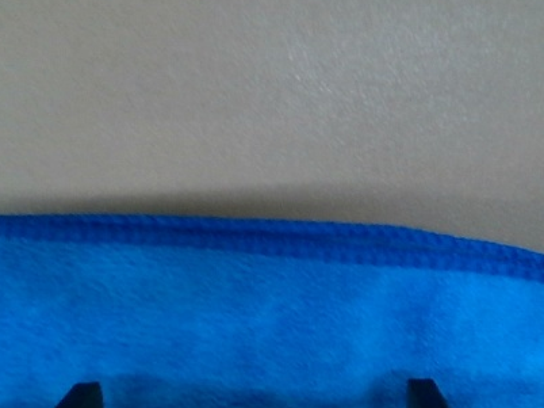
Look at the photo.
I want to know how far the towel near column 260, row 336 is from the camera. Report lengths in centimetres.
15.0
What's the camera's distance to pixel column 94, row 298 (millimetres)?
151
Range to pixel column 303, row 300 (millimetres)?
148
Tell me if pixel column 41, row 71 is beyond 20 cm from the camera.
no
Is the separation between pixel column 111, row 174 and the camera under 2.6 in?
no
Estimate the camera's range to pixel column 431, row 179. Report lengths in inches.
5.7
